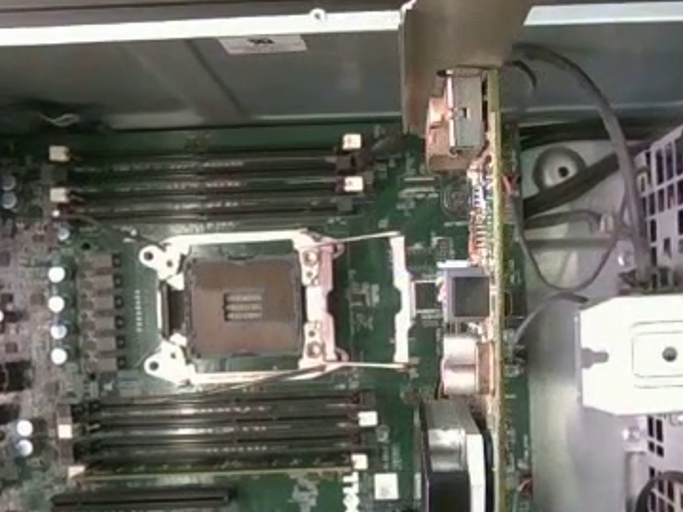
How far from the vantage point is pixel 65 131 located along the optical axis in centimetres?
39.5

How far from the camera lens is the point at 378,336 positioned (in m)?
0.380

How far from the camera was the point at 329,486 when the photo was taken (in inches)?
14.84

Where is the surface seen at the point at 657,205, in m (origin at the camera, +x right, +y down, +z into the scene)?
(0.154, -0.025, 0.353)

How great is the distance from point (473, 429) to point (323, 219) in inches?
9.95

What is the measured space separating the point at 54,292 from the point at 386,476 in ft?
0.635

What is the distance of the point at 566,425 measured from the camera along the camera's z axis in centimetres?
38.2

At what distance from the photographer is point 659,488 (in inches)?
13.90

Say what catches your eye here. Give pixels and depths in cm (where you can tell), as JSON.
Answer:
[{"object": "gpu", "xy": [469, 351]}, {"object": "motherboard", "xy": [251, 427], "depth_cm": 38.0}]

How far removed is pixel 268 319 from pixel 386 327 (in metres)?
0.060

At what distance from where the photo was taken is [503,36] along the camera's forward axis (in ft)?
0.438

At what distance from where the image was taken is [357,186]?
14.48 inches

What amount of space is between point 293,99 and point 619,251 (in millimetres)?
183

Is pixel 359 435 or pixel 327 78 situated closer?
pixel 327 78

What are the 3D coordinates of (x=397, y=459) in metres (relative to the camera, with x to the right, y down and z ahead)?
(0.029, 0.104, 0.374)

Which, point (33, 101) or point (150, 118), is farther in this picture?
point (150, 118)

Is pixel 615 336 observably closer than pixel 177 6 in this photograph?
No

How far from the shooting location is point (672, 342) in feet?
0.947
